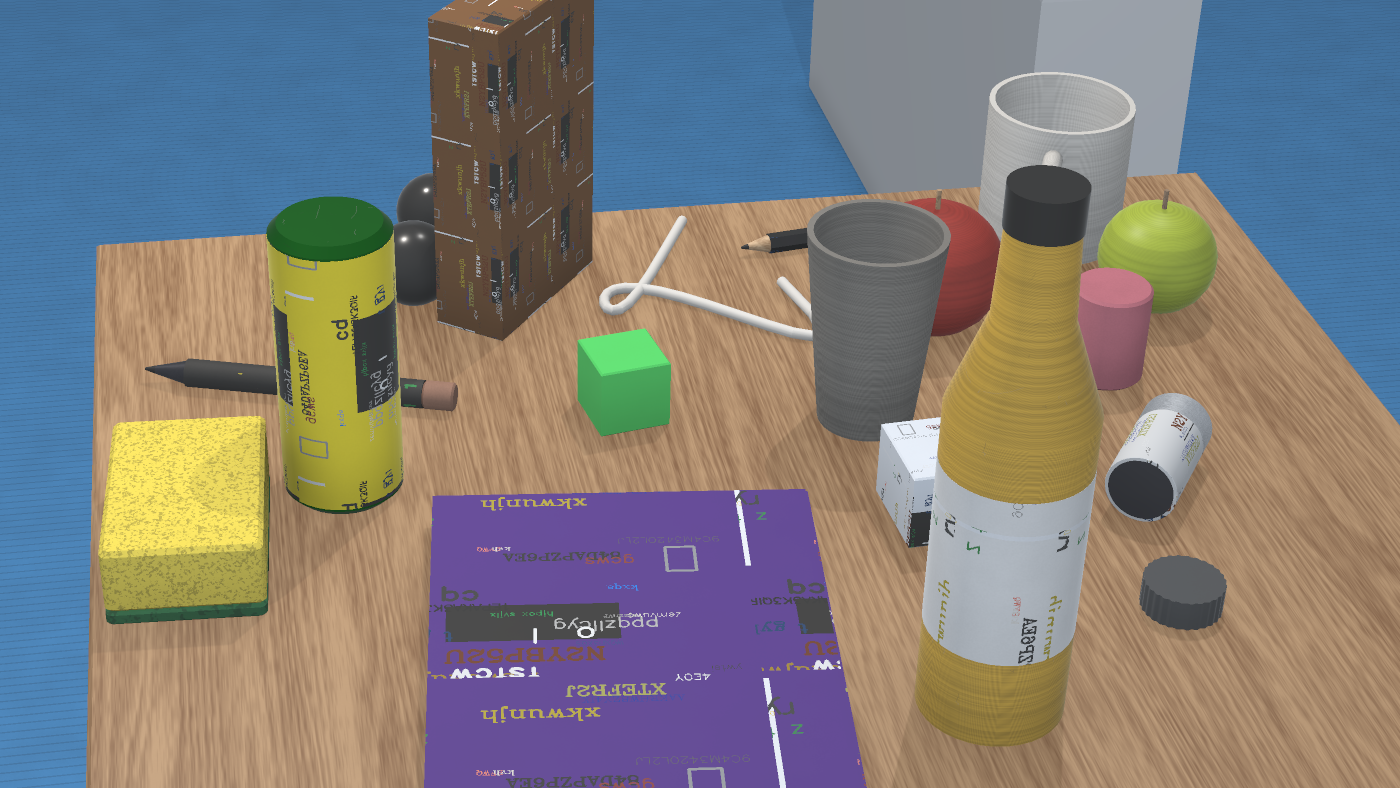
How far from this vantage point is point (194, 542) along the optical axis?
3.284 feet

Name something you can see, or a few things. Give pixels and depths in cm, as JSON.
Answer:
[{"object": "battery", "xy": [1158, 457], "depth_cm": 108.3}, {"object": "can", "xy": [336, 353], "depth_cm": 103.6}]

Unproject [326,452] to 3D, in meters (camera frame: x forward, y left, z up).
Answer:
(1.062, 0.161, -0.025)

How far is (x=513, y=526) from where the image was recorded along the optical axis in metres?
1.06

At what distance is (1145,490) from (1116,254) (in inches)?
7.22

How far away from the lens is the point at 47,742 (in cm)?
204.3

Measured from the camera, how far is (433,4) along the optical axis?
3377 millimetres

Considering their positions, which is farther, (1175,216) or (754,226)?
(754,226)

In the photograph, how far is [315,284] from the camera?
1.02m

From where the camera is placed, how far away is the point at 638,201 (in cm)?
289.8

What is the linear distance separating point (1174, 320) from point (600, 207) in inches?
66.15

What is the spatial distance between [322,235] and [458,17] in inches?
6.60

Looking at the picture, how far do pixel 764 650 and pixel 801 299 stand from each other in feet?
0.99

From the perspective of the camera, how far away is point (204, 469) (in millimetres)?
1046

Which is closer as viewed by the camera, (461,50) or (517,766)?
(517,766)

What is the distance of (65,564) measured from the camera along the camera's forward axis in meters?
2.25

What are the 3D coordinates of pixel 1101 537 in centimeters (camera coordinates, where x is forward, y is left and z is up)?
(108.6, -17.7, -6.3)

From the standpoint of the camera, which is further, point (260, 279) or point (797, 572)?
point (260, 279)
